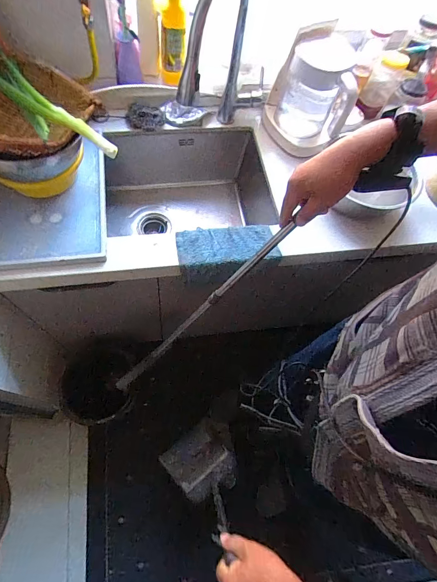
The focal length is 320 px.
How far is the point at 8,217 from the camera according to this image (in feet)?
2.19

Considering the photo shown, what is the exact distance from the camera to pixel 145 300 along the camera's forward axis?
3.912 ft

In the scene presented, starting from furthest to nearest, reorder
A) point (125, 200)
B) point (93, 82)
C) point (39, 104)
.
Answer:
point (125, 200) > point (93, 82) > point (39, 104)

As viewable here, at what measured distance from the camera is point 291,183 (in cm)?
46.2

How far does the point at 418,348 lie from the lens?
30.0 cm

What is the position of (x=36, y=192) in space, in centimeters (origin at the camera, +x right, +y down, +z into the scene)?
(-40.6, -22.1, 67.6)

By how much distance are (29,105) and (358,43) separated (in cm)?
98.2

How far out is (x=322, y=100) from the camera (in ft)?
2.82

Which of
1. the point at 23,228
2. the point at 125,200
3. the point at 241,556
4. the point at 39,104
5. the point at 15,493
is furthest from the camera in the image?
the point at 15,493

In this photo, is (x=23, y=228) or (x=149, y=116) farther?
(x=149, y=116)

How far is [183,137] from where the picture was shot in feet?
2.98

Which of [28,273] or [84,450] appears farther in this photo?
[84,450]

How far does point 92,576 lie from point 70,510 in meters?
0.23

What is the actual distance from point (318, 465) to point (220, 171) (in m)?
0.87

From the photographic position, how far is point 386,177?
0.45 metres

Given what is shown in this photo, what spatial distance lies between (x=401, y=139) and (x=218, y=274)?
44.7cm

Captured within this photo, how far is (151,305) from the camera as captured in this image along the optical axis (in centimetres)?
121.2

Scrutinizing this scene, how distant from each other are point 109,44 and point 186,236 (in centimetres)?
50.4

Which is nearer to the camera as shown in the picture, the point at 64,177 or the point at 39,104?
the point at 39,104

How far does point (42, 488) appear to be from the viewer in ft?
3.88

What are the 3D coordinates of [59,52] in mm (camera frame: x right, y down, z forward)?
(-377, -564, 714)

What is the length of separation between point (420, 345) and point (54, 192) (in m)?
0.73

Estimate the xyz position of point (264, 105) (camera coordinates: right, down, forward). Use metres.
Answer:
(0.126, -0.539, 0.936)
